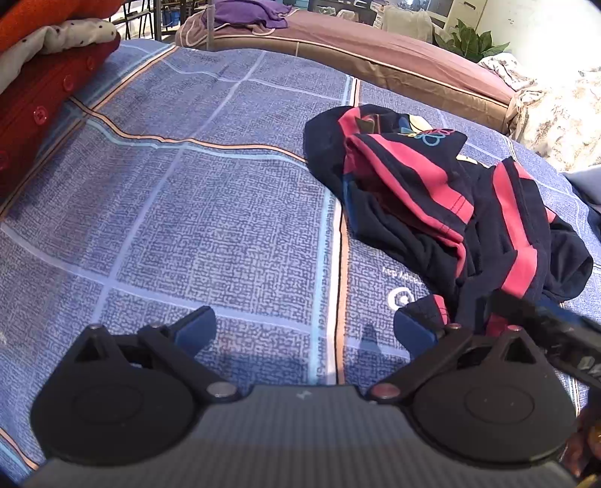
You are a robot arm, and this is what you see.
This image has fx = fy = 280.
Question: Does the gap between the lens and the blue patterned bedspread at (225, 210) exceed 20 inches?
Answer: No.

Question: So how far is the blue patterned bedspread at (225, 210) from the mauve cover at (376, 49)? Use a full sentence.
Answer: From the blue patterned bedspread at (225, 210) to the mauve cover at (376, 49) it is 31.2 inches.

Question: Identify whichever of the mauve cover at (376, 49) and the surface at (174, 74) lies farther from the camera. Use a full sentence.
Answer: From the camera's viewpoint, the farther of the mauve cover at (376, 49) and the surface at (174, 74) is the mauve cover at (376, 49).

